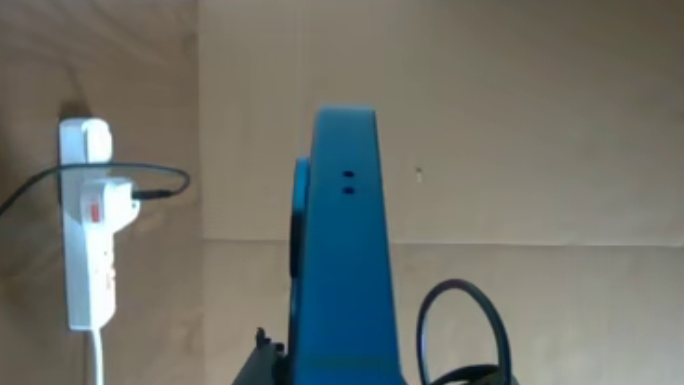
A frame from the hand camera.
Find the distance between point (564, 343) and the camera. Give it in inches. Use a full sentence.
=> Looking through the camera, point (564, 343) is about 37.5 in away.
Find the depth of point (270, 25). Give it in inches. Use a full sentence.
=> Measured from the camera, point (270, 25) is 37.4 in away.
From point (376, 246), how far is point (564, 343) (inches)? Use a full sentence.
=> The distance of point (376, 246) from point (564, 343) is about 37.4 in.
What distance is point (465, 265) from the camera at (inches)? Use a full sentence.
=> From the viewpoint of this photo, point (465, 265) is 37.8 in away.
What's the camera's distance to point (450, 181) (inches)? Use a full sentence.
=> The distance from the camera to point (450, 181) is 37.2 in.
Find out if point (577, 45) is farther than 63 in from the camera
(yes/no)
=> no
